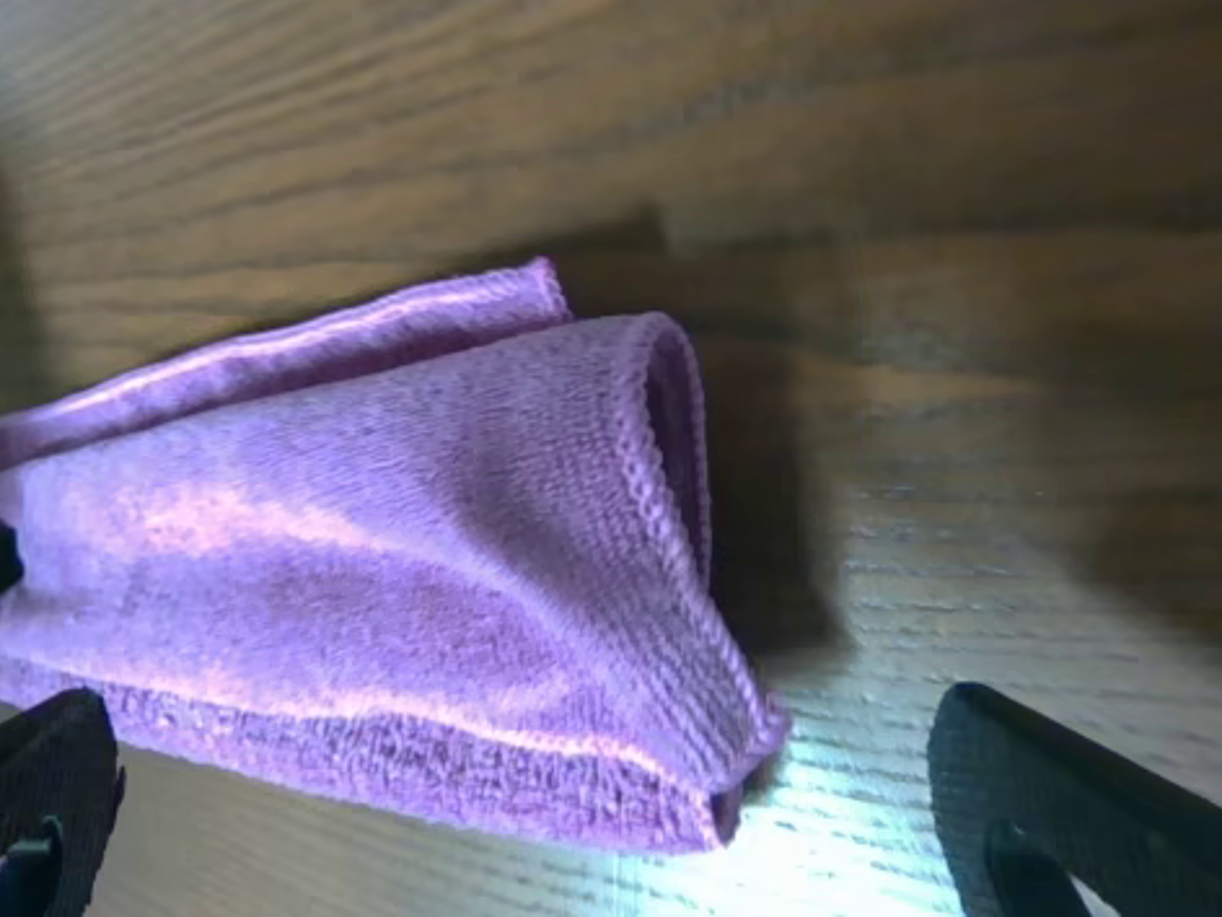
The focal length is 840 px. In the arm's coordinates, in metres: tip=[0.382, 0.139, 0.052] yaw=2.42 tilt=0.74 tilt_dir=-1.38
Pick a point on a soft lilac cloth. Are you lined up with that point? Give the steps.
Soft lilac cloth: pixel (358, 516)
Going straight down, the gripper lands at: (640, 689)
Error right in the image ~ -0.060 m
Error up in the image ~ 0.021 m
Image right, in the arm's axes = (cos(yaw), sin(yaw)) = (cos(2.42), sin(2.42)) = (-0.751, 0.661)
Image up, in the arm's axes = (-sin(yaw), cos(yaw)) = (-0.661, -0.751)
Move = error right * image right + error up * image up = -0.060 * (-0.751, 0.661) + 0.021 * (-0.661, -0.751) = (0.031, -0.055) m
Goal = tip + move = (0.382, 0.139) + (0.031, -0.055) = (0.413, 0.084) m
Length of the move = sqrt(0.031**2 + (-0.055)**2) = 0.063 m
Lined up (within 0.02 m)? 0.063 >= 0.02, so no
